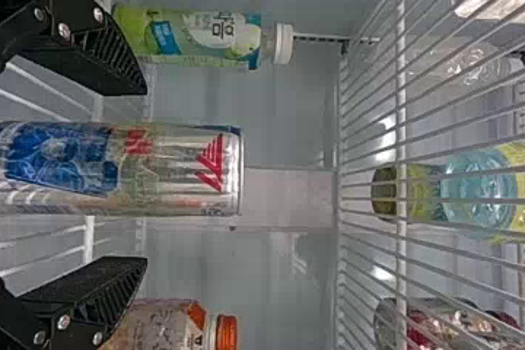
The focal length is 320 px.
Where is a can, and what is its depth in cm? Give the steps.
Location: (155, 169)
Edges: (118, 126), (118, 215)
Apparent span = 215 - 126 = 89 px
Physical span ≈ 4.8 cm
Depth = focal length · physical span / apparent span = 320 · 4.8 / 89 = 17.3 cm
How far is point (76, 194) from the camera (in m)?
0.161
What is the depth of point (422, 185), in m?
0.267
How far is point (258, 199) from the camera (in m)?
0.456
